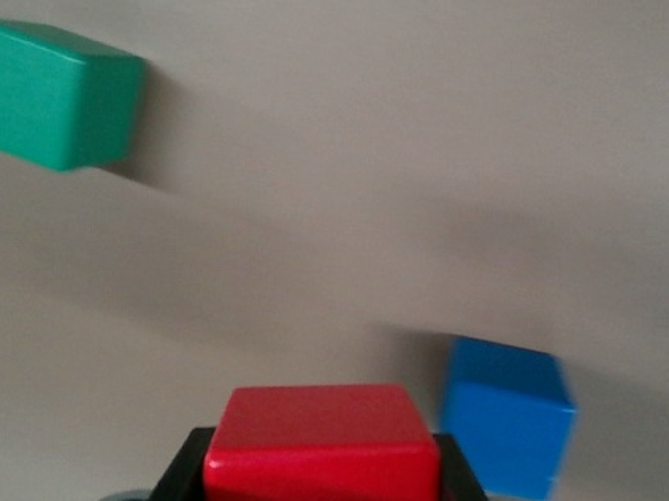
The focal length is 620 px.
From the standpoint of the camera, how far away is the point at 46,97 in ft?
0.797

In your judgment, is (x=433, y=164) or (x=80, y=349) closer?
(x=433, y=164)

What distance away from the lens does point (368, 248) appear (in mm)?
287

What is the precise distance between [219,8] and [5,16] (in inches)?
4.07

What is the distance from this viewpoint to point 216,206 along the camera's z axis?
295mm

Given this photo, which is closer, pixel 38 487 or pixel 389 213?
pixel 389 213

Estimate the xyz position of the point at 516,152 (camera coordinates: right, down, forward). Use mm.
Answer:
(80, -43, 264)

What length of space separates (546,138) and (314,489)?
189 millimetres

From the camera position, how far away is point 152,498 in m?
0.125

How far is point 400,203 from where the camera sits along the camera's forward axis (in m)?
0.279

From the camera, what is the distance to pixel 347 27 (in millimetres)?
264

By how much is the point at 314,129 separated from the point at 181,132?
0.063 metres

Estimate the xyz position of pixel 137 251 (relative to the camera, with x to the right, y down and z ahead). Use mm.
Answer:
(-97, 0, 309)

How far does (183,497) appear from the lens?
12.8cm

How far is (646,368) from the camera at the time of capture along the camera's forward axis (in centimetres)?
27.9

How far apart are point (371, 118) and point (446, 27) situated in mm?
50

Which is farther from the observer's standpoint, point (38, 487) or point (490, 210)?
point (38, 487)
